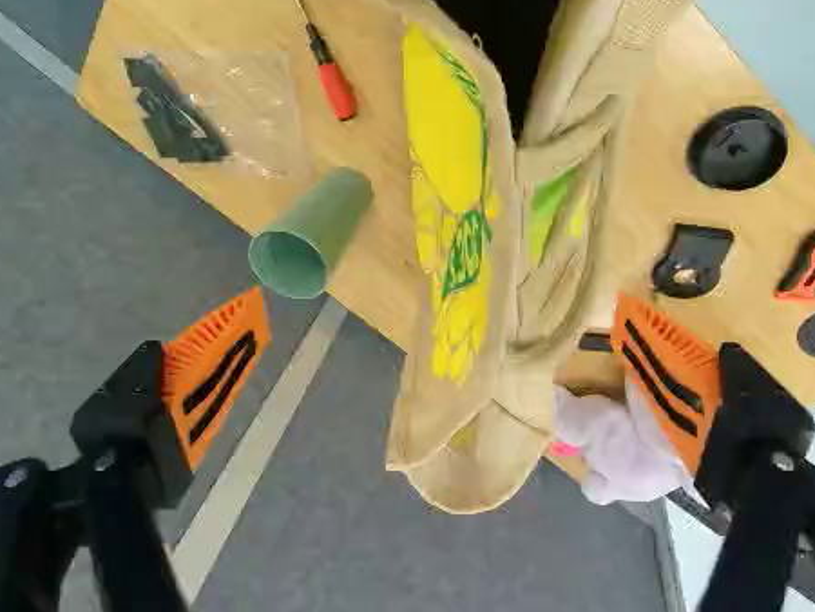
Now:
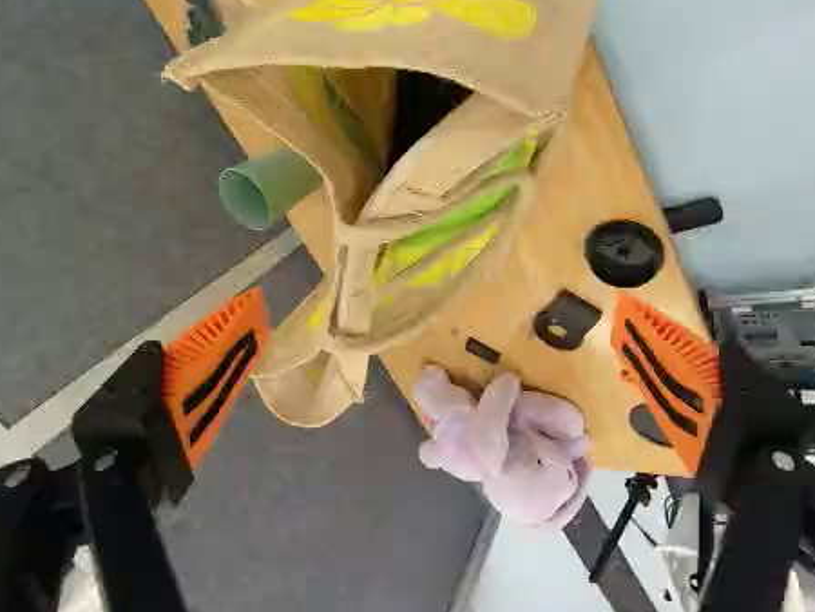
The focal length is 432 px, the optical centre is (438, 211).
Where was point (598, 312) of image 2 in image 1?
[728, 233]
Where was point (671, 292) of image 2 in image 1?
[803, 171]
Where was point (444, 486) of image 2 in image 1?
[602, 524]
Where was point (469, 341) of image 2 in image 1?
[584, 337]
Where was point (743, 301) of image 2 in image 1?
hidden
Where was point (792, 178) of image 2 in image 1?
[785, 61]
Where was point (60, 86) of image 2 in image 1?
[13, 228]
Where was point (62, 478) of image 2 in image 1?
on the gripper
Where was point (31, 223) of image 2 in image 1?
[28, 403]
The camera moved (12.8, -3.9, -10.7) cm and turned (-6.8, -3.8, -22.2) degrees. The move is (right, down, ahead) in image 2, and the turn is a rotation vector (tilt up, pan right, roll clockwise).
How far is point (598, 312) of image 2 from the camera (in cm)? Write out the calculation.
Match in image 1: (728, 233)
Lens distortion: small
With the camera's turn undone = (728, 233) rotated by (6.8, 3.8, 22.2) degrees = (745, 300)
Shift in x = 745 - 598 = 147 px
Pixels from centre = 745 - 438 = 307 px
Depth = (focal length * move right - pixels from centre * move ahead) / shift = (432 * 12.8 - 307 * (-10.7)) / 147 = (5529.6 - (-3284.9)) / 147 = 8814.5 / 147 = 60.0 cm
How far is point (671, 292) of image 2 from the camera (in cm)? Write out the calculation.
Match in image 1: (803, 171)
Lens distortion: small
With the camera's turn undone = (803, 171) rotated by (6.8, 3.8, 22.2) degrees = (851, 272)
Shift in x = 851 - 671 = 180 px
Pixels from centre = 851 - 438 = 413 px
Depth = (focal length * move right - pixels from centre * move ahead) / shift = (432 * 12.8 - 413 * (-10.7)) / 180 = (5529.6 - (-4419.1)) / 180 = 9948.7 / 180 = 55.3 cm
